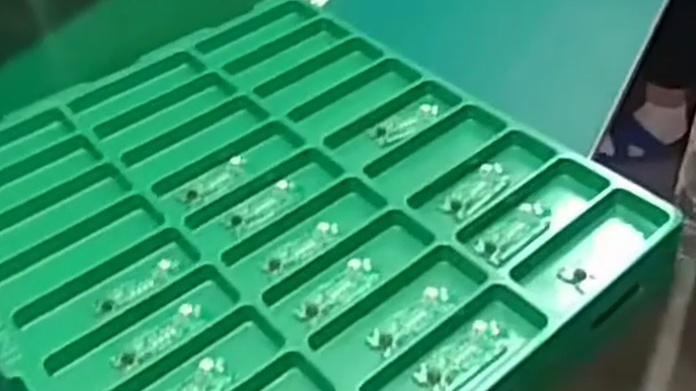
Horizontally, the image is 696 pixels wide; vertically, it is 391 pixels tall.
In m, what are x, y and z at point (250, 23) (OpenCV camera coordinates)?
(-0.086, -0.151, 0.699)

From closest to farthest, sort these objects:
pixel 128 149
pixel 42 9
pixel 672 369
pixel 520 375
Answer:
1. pixel 520 375
2. pixel 128 149
3. pixel 42 9
4. pixel 672 369

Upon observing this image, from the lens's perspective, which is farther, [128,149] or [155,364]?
[128,149]

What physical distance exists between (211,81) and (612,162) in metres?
1.320

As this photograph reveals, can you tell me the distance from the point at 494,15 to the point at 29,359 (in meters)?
0.826

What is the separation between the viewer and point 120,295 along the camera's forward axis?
48.4cm

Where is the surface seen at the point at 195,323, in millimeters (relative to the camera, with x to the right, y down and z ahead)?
(-89, 74, 473)

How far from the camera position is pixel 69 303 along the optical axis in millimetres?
475

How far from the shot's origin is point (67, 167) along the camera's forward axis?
562 millimetres

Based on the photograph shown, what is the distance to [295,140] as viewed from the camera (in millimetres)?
582

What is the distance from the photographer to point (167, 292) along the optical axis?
0.487m

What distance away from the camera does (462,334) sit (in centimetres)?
46.3

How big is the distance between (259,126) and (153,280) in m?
0.153

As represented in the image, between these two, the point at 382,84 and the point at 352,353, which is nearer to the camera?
the point at 352,353

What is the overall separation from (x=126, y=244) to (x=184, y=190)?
0.060 metres

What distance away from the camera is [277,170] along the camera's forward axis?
567mm

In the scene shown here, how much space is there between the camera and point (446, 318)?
1.538 feet

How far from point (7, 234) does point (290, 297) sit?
0.191 metres

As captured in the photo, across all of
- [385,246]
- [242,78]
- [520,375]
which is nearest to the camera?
[520,375]

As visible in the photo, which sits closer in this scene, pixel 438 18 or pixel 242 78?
pixel 242 78

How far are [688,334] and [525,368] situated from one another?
1104 mm

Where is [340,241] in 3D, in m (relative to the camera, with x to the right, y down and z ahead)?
(-0.005, 0.029, 0.516)

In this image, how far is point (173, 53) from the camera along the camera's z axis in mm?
667
